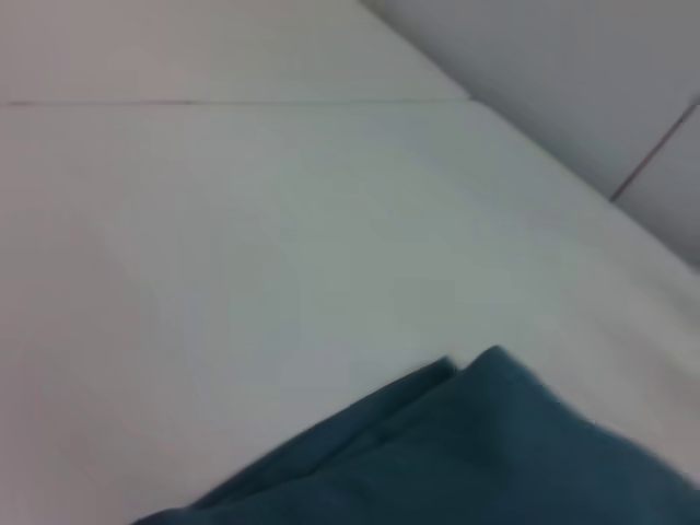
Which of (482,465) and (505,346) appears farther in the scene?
(505,346)

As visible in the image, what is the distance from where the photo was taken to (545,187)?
68.2 centimetres

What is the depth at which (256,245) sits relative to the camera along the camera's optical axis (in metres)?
0.37

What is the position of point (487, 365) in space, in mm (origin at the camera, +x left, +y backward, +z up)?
(-67, -308, -46)

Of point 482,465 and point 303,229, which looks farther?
point 303,229

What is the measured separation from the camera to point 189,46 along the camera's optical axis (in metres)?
0.52

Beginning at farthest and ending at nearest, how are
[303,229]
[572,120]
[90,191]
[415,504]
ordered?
[572,120]
[303,229]
[90,191]
[415,504]

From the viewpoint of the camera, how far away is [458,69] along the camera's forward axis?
0.86m

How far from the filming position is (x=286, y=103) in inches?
20.83

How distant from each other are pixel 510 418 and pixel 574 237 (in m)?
0.36

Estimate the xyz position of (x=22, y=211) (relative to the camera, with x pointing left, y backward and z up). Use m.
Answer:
(0.144, -0.301, 0.025)

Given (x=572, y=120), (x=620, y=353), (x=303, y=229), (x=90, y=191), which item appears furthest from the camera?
(x=572, y=120)

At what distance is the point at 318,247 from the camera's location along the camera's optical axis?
1.299 ft

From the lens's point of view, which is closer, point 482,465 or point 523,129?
point 482,465

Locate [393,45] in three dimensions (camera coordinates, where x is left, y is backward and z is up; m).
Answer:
(-0.061, -0.812, 0.269)

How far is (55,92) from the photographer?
1.263 feet

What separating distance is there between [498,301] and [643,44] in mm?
453

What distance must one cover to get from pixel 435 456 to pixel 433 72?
61.4 centimetres

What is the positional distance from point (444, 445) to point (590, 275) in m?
0.33

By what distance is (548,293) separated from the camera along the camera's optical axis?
500 mm

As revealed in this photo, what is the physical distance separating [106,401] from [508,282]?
31.3 cm

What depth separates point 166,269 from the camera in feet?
1.04

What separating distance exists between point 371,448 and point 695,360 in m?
0.37
